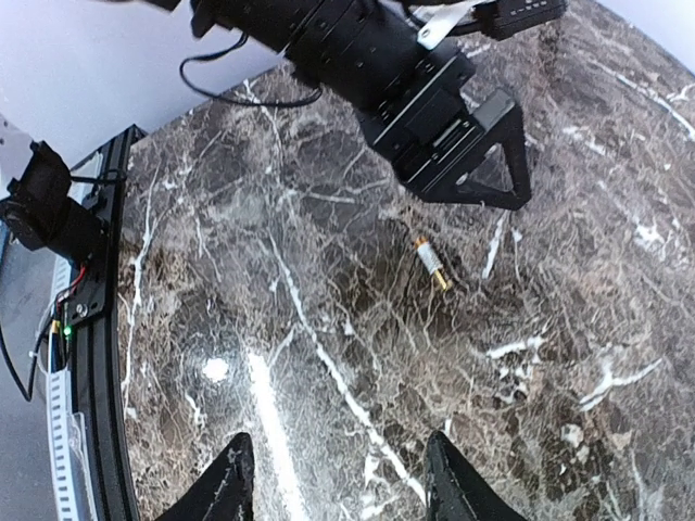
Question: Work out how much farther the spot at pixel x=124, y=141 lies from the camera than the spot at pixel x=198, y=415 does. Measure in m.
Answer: 0.214 m.

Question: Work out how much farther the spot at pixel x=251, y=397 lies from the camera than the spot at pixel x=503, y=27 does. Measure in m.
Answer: 0.095 m.

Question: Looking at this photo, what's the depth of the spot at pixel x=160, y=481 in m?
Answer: 0.239 m.

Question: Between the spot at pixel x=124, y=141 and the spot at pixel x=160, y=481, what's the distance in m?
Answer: 0.457 m.

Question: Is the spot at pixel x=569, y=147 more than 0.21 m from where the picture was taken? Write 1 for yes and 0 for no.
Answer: 1

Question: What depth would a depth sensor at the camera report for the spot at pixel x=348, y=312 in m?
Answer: 0.262 m.

